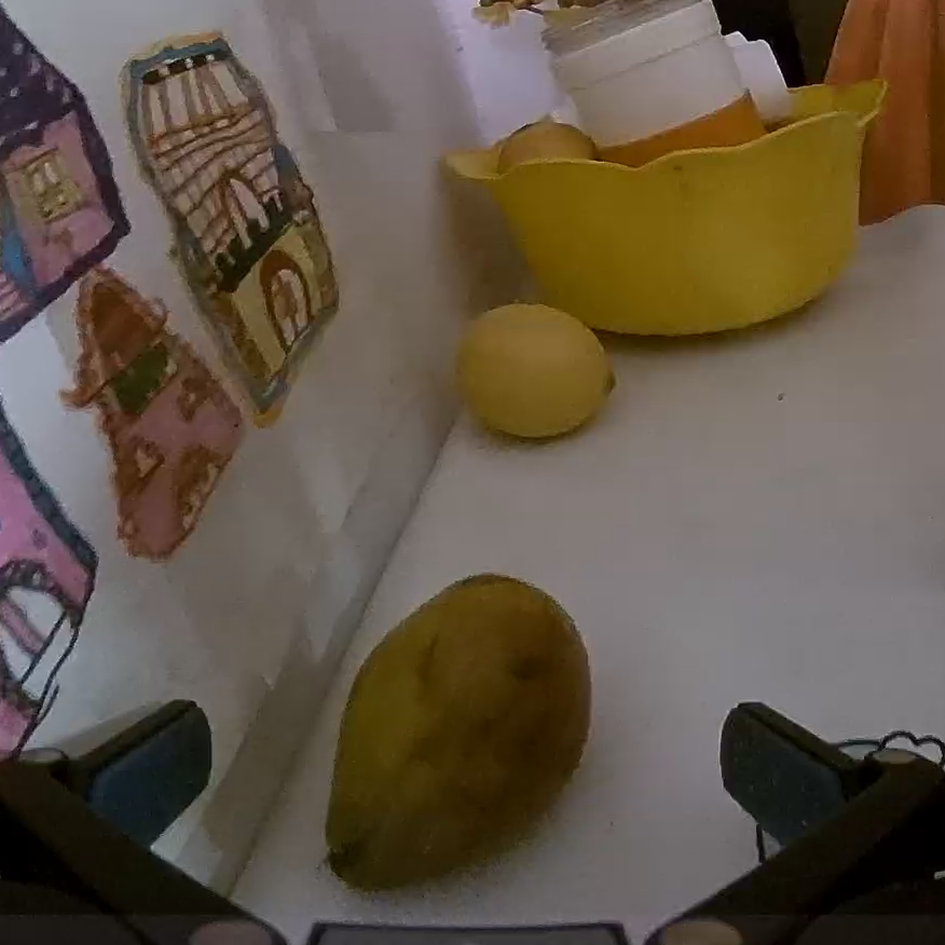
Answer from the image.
Input: Depth estimate for the yellow lemon at x=533, y=372, please. A rough figure will do.
Output: 299 mm
Input: Quick one: is the yellow lemon at x=533, y=372 under 30 mm wide?
Output: nope
